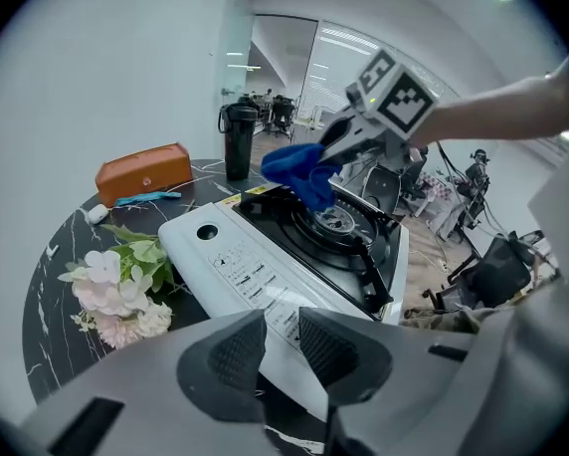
So how far away from us is the point at (340, 128) in this picture?
a. 409 millimeters b. 106 millimeters c. 209 millimeters d. 54 millimeters
Answer:
c
Please report how much more distance separates the camera from the point at (237, 272) than from the point at (224, 310).
a. 6 millimeters b. 12 millimeters c. 24 millimeters
Answer:
c
In this picture, how far from the camera is the point at (185, 186)?
a. 183 millimeters b. 1272 millimeters c. 349 millimeters d. 667 millimeters
Answer:
c
